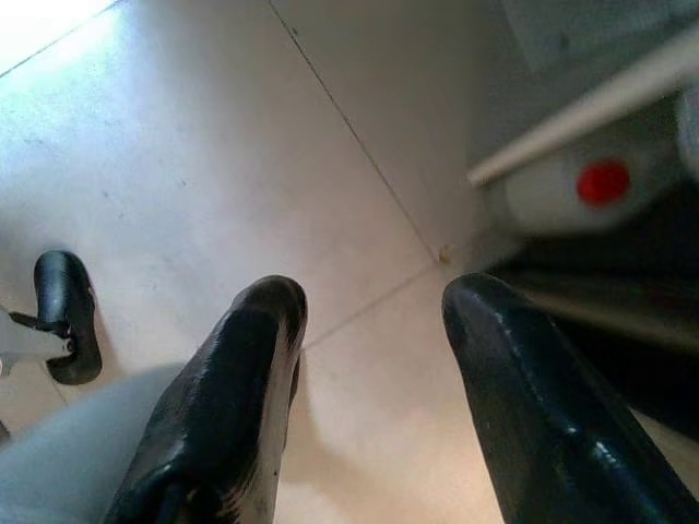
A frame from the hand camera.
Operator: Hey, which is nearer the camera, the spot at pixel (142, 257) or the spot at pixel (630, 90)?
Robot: the spot at pixel (630, 90)
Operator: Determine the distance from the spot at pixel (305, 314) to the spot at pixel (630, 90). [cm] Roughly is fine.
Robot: 35 cm
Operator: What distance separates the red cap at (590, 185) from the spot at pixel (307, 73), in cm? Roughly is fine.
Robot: 42 cm
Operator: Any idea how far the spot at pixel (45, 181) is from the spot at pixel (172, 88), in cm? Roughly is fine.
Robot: 23 cm
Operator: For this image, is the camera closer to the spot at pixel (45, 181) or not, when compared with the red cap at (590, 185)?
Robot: nope
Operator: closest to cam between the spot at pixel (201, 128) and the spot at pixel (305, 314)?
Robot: the spot at pixel (305, 314)
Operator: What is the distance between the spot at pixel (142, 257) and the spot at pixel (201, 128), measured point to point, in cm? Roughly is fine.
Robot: 21 cm
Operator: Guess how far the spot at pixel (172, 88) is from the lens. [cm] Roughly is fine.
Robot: 64 cm
